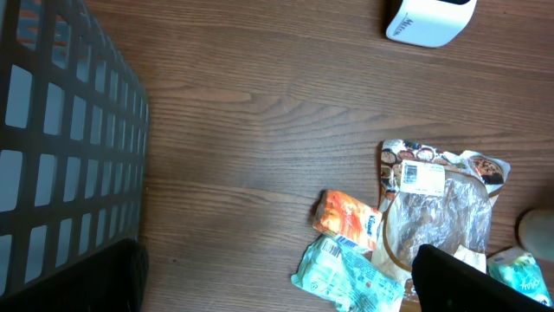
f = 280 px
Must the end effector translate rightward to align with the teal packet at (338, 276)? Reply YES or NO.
YES.
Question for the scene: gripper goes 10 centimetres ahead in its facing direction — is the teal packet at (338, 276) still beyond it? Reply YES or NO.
YES.
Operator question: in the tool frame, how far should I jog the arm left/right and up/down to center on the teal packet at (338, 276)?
Right 7.2 centimetres / down 20.4 centimetres.
